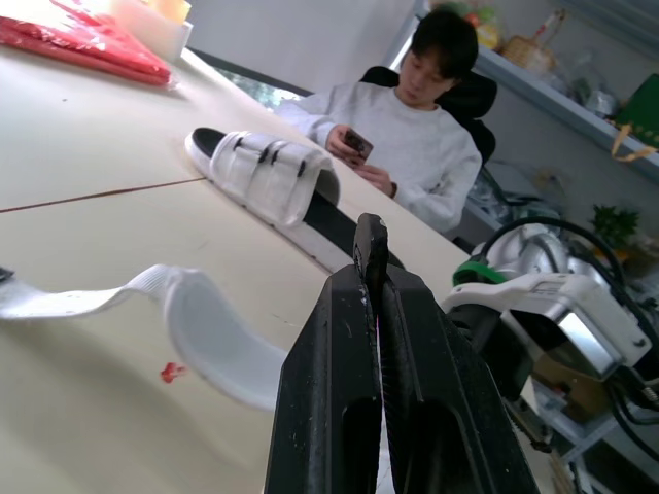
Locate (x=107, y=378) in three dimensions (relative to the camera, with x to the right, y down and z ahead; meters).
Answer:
(-0.103, 0.061, 0.185)

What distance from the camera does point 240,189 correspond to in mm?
386

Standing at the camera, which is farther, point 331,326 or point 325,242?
point 325,242

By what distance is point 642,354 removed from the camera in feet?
0.553

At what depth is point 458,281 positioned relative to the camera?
0.274 meters

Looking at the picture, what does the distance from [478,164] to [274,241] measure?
3.211ft

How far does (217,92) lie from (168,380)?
21.80 inches

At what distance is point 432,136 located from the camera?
116.5 cm

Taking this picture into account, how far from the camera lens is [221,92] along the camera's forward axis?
657 mm

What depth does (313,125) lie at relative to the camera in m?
1.045

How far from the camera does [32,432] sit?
0.152 m

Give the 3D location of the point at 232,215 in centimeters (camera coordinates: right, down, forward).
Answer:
(-9.0, -2.8, 36.8)

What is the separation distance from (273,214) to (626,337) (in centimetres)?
28.9

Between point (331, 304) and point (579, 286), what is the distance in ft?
0.500

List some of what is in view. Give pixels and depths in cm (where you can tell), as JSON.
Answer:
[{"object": "curled strap", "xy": [205, 329]}, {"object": "seated person", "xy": [412, 134], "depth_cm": 116.5}]

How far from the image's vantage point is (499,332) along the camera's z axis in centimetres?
22.5

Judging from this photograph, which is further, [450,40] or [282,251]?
[450,40]

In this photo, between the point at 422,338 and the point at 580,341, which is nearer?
the point at 422,338
